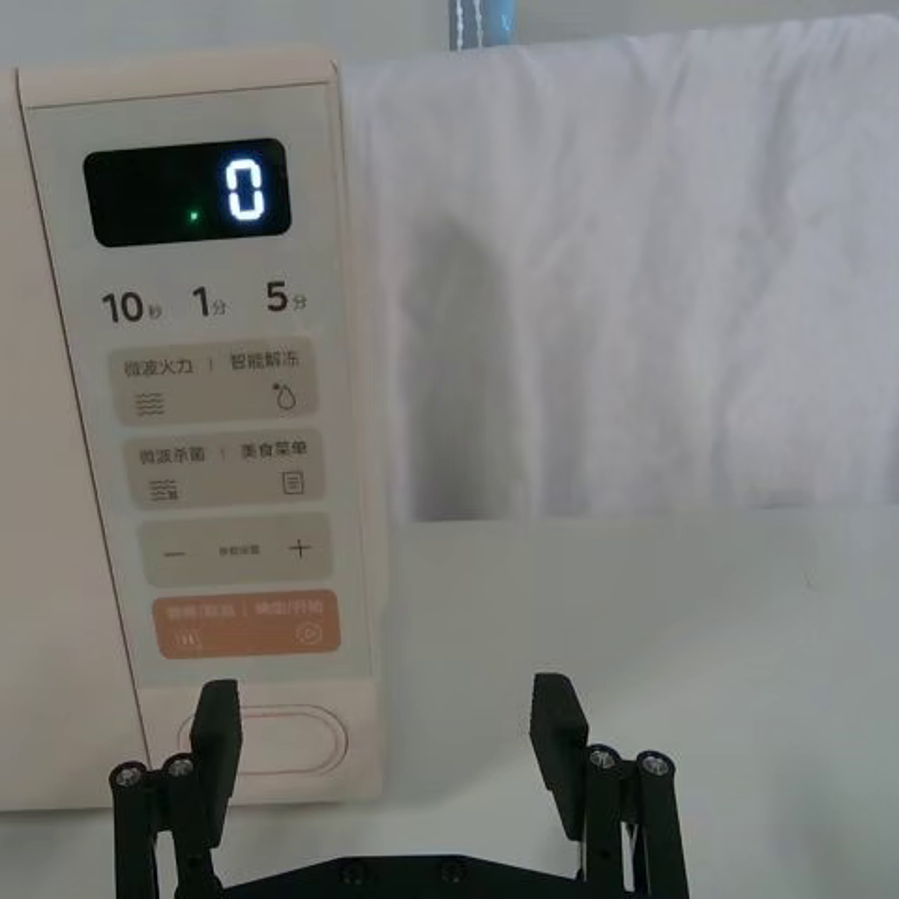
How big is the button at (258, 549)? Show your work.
Real size ≈ 5.9 cm
Opposite edges: (142, 556), (331, 545)
Size in pixels = √((331 - 142)² + (556 - 545)²) = 189 px
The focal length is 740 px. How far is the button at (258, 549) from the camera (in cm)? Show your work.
Depth = focal length · real size / size in pixels = 740 · 5.9 / 189 = 23.1 cm
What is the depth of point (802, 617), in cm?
36.9
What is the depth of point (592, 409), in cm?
55.1
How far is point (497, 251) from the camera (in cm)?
52.0
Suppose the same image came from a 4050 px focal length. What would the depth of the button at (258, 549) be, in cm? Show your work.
Depth = focal length · real size / size in pixels = 4050 · 5.9 / 189 = 126.4 cm
